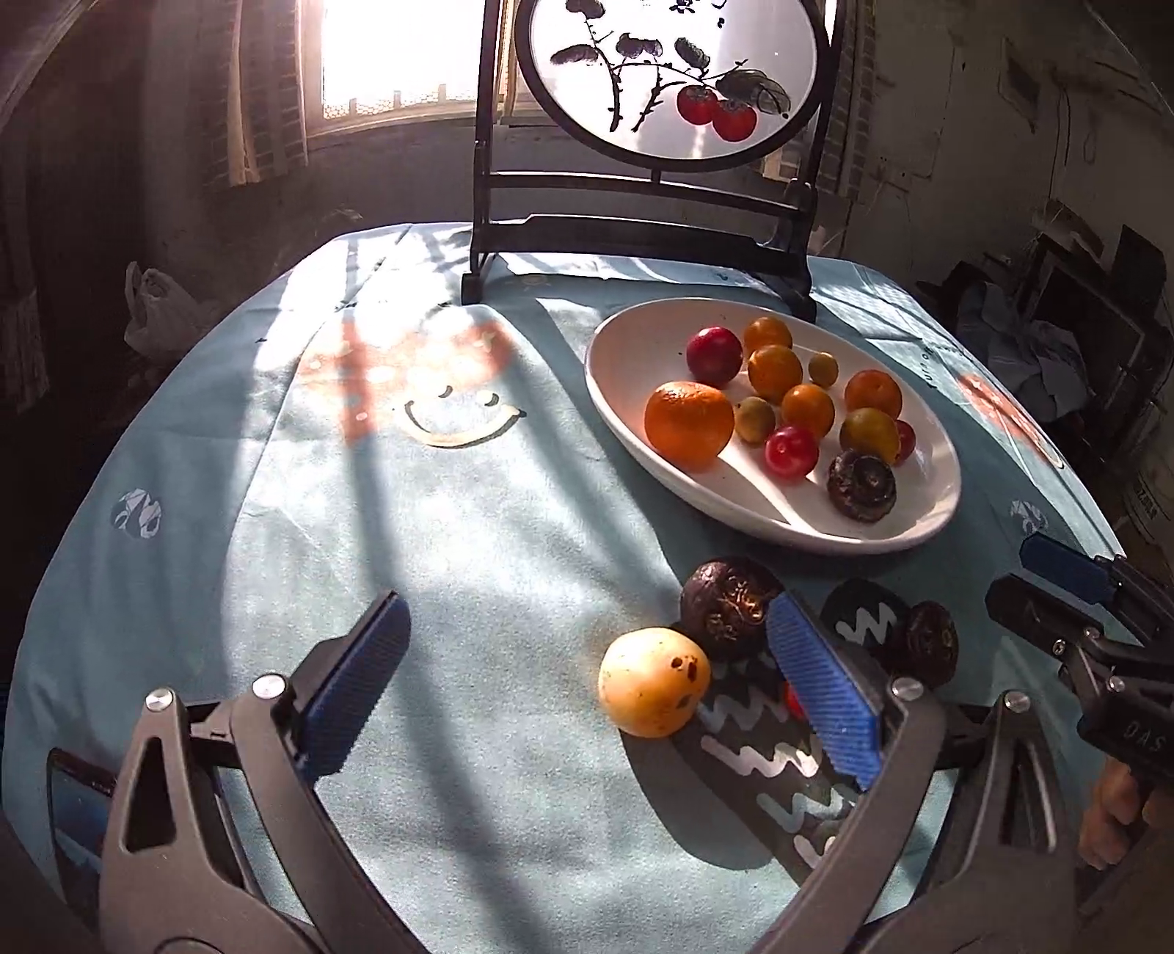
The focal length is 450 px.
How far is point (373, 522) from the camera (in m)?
0.20
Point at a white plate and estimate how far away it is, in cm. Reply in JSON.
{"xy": [637, 349], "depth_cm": 30.5}
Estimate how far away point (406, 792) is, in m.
0.12
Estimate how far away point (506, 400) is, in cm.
27.5
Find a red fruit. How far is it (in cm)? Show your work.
Pixel: (715, 349)
Endpoints: (694, 335), (734, 376)
Size in the image = √((734 − 694)² + (376 − 335)²) = 57 px
Real size ≈ 3.9 cm
Depth = focal length × real size / size in the image = 450 × 3.9 / 57 = 30.8 cm
